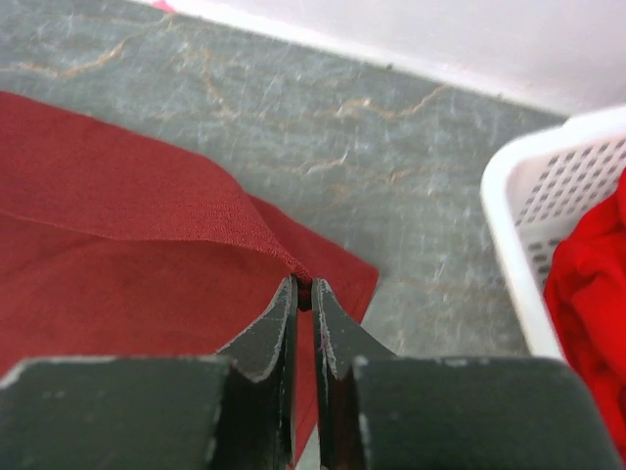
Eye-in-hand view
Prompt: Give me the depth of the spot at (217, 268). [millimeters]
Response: Its depth is about 316 mm.

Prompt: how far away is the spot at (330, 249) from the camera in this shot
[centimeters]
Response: The spot at (330, 249) sits about 31.7 cm away.

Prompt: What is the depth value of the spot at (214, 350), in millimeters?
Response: About 296 mm from the camera.

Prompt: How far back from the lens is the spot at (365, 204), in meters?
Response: The camera is 0.333 m from the spot at (365, 204).

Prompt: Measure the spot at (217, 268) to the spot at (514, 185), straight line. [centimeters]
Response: 22.6 cm or so.

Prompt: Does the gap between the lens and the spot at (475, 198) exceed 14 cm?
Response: yes

